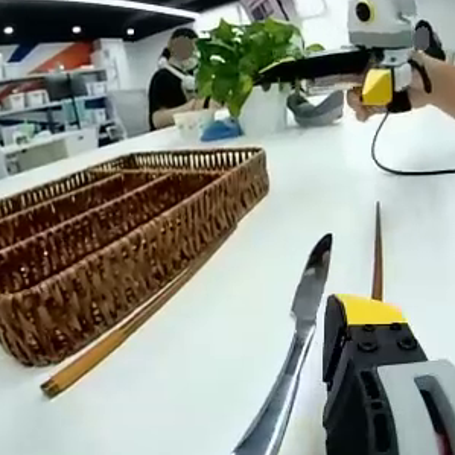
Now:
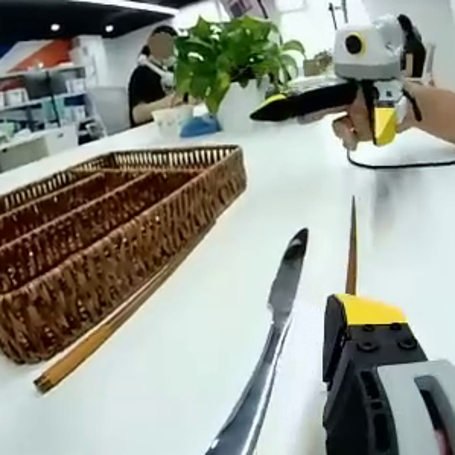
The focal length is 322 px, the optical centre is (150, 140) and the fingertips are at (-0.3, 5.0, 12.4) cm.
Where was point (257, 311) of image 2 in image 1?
[279, 319]
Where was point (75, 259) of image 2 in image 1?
[91, 259]
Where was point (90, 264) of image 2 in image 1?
[106, 264]
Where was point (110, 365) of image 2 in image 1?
[123, 371]
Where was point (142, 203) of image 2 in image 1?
[161, 204]
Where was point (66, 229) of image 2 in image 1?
[82, 228]
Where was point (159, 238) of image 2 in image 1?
[179, 240]
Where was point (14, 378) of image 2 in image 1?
[21, 380]
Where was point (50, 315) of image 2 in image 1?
[62, 317]
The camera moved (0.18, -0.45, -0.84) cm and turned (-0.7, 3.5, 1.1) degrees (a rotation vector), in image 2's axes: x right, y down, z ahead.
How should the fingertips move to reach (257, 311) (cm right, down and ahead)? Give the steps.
Same point in image 1: (279, 319)
Lens distortion: too large to triangulate
Depth by eye ≈ 16.8 cm
Right of the camera ≈ 6.5 cm
Down from the camera ≈ 10.4 cm
From the fingertips = (right, down, depth) - fingertips = (6.5, 10.4, 16.8) - (-0.3, 5.0, 12.4) = (6.8, 5.4, 4.4) cm
Would closing now pinch that exact spot? no
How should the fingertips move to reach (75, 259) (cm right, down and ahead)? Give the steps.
Same point in image 1: (91, 259)
Lens distortion: too large to triangulate
Depth by eye ≈ 18.6 cm
Right of the camera ≈ -4.7 cm
Down from the camera ≈ 7.4 cm
From the fingertips = (right, down, depth) - fingertips = (-4.7, 7.4, 18.6) - (-0.3, 5.0, 12.4) = (-4.4, 2.4, 6.2) cm
Would closing now pinch that exact spot? no
